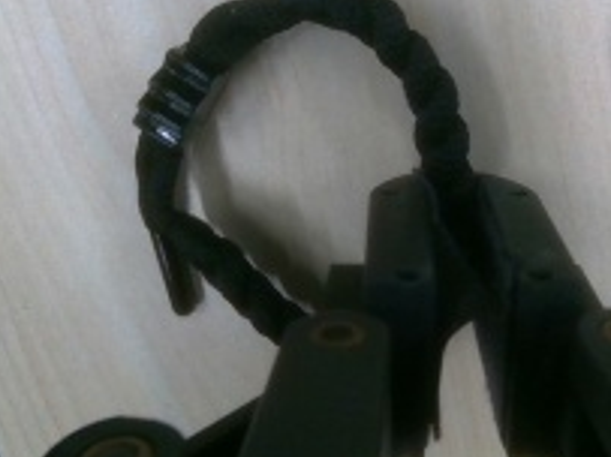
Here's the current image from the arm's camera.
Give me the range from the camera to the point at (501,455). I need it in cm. approximately 12.6cm
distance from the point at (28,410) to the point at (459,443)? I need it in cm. approximately 8.8cm
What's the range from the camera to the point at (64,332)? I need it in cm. approximately 13.7cm
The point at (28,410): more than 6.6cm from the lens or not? yes
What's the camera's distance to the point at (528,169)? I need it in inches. approximately 4.2in
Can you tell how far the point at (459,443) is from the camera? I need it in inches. approximately 5.0in
